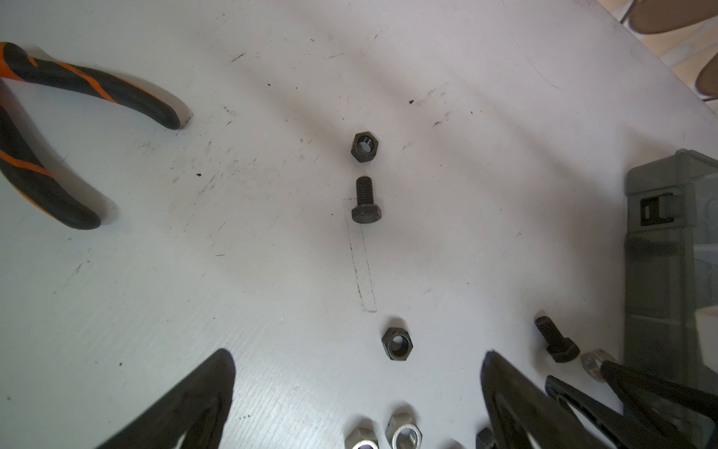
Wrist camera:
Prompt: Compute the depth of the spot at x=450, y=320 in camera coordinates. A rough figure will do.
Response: 22 cm.

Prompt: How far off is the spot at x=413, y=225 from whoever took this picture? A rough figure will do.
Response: I'd say 22 cm.

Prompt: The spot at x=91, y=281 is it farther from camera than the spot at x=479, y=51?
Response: No.

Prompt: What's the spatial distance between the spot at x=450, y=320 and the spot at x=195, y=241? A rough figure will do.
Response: I get 21 cm.

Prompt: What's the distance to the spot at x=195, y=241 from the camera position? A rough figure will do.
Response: 18 cm, roughly.

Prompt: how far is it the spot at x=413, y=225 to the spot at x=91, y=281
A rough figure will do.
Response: Close to 24 cm.

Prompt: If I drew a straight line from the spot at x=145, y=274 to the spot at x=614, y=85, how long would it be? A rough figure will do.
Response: They're about 51 cm apart.

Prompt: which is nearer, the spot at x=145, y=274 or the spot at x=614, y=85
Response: the spot at x=145, y=274

